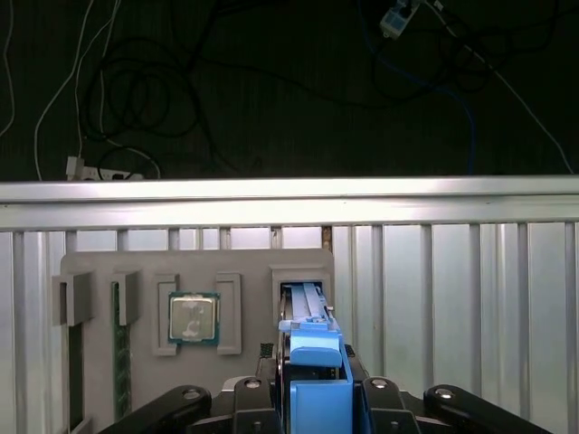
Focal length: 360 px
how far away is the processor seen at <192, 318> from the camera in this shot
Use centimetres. 25.8cm
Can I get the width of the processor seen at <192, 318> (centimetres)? 3.6cm
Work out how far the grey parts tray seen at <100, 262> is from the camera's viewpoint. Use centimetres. 26.8cm
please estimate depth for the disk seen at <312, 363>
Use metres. 0.129m
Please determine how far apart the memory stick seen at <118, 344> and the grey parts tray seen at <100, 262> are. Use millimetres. 62mm
